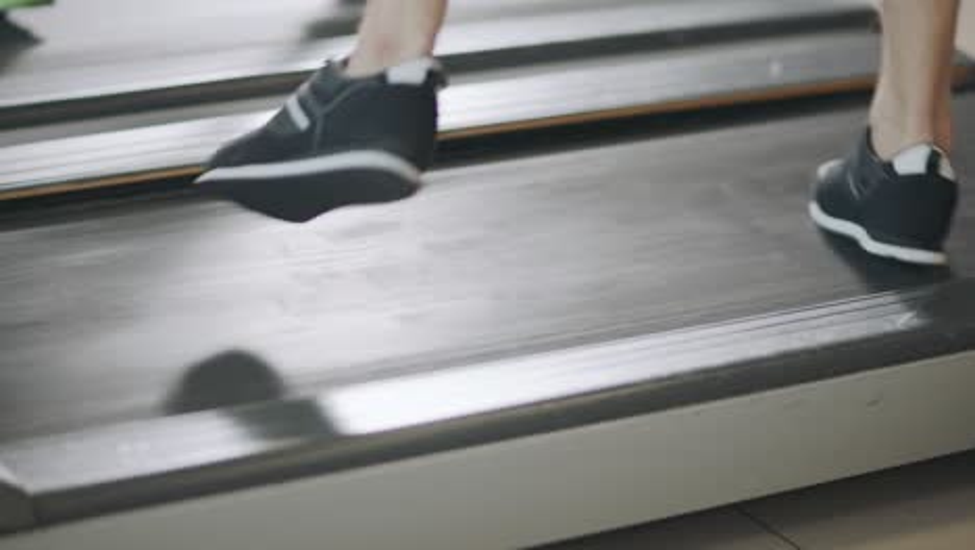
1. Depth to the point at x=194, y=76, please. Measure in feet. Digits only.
9.3
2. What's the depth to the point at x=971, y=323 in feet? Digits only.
7.3
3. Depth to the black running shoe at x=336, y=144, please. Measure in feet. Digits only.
7.2
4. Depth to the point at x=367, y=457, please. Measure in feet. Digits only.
6.5
